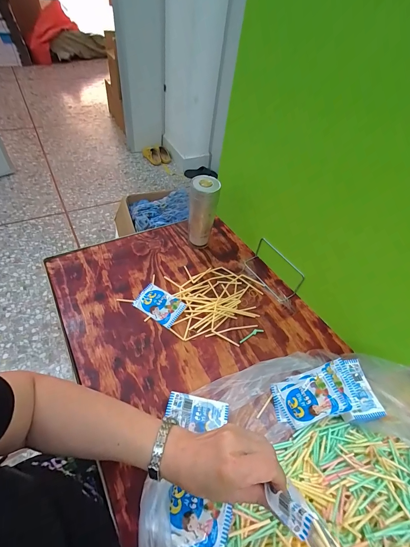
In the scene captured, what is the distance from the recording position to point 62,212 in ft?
5.405

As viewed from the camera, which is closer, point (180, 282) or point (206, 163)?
point (180, 282)

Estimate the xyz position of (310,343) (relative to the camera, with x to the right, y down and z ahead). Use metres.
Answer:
(0.232, 0.154, 0.589)

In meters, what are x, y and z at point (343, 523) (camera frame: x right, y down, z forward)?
(0.186, 0.335, 0.358)

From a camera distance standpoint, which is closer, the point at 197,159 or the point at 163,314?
the point at 163,314

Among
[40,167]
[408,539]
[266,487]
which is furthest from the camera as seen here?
[40,167]

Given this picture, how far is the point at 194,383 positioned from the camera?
1.676ft

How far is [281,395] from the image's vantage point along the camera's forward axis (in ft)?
1.612

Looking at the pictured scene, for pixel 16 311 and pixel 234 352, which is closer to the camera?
pixel 234 352

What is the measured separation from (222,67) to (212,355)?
1642mm

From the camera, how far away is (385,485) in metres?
0.393

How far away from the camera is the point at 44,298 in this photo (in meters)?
1.286

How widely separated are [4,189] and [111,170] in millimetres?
705

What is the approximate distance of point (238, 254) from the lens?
0.735m

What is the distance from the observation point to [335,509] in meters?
0.375

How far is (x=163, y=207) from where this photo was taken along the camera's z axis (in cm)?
109.7

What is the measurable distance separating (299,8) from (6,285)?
4.995 ft

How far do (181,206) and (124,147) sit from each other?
52.74 inches

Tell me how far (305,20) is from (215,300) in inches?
19.67

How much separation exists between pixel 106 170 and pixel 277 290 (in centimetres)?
176.7

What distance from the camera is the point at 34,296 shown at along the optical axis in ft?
4.222

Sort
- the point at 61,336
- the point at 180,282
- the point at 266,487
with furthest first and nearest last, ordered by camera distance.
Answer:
the point at 61,336 → the point at 180,282 → the point at 266,487

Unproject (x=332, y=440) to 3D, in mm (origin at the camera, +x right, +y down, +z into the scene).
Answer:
(218, 286, 456)
